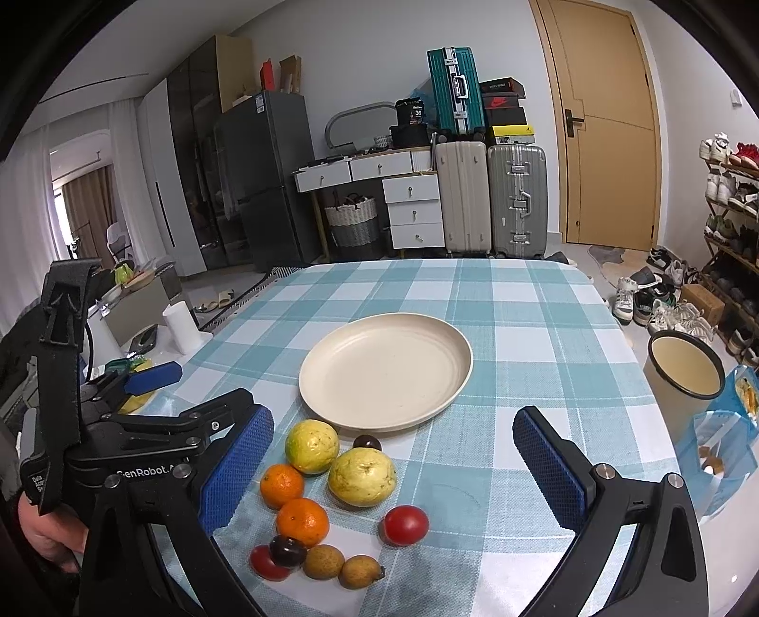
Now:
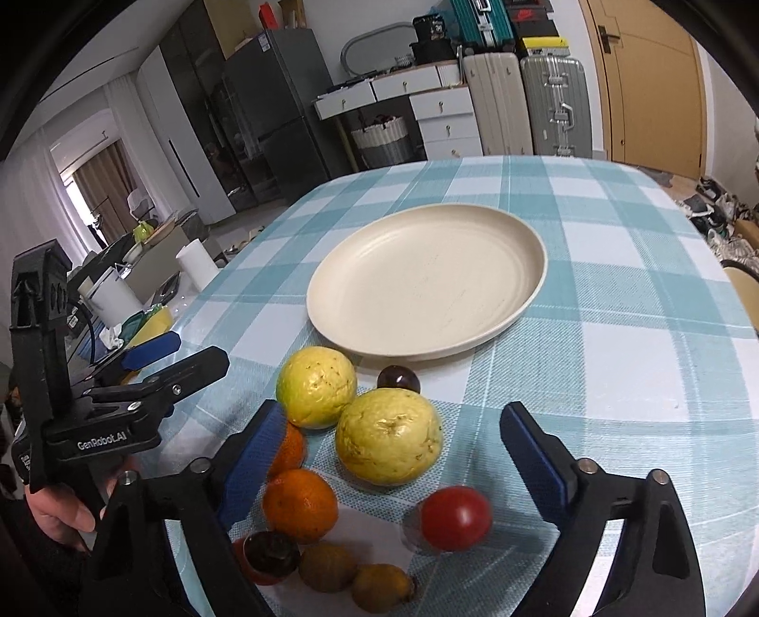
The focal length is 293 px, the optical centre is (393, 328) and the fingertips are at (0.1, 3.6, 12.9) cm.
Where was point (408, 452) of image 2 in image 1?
[376, 483]
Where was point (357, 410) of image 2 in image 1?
[345, 459]
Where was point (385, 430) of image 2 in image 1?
[363, 470]
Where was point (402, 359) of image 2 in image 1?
[369, 430]
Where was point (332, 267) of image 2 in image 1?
[317, 358]
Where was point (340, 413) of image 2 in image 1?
[330, 463]
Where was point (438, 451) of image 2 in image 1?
[394, 486]
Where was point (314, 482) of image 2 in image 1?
[314, 505]
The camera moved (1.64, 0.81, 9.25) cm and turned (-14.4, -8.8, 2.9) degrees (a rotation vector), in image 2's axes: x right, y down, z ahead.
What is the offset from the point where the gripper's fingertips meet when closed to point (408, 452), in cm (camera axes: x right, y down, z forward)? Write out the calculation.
Match in image 1: (376, 483)
Lens distortion: too large to triangulate
Estimated depth ≈ 11.2 cm
Right of the camera ≈ 0.6 cm
Down from the camera ≈ 5.1 cm
Offset = (right, down, depth) - fingertips = (0.6, 5.1, 11.2) - (0.1, 3.6, 12.9) = (0.5, 1.5, -1.7) cm
Between the fingers? yes
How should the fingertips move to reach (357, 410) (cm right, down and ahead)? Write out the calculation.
Match in image 1: (345, 459)
Lens distortion: too large to triangulate
Estimated depth ≈ 12.4 cm
Right of the camera ≈ -1.6 cm
Down from the camera ≈ 3.6 cm
Offset = (right, down, depth) - fingertips = (-1.6, 3.6, 12.4) - (0.1, 3.6, 12.9) = (-1.7, 0.0, -0.5) cm
Between the fingers? yes
